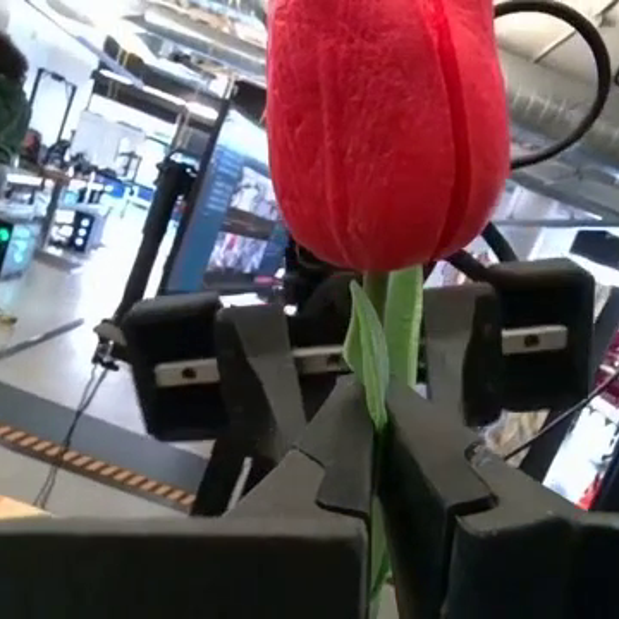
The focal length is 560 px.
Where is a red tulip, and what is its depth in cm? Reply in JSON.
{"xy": [387, 109], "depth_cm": 8.5}
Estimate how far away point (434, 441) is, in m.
0.077
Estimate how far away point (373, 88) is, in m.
0.085
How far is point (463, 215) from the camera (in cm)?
9.0
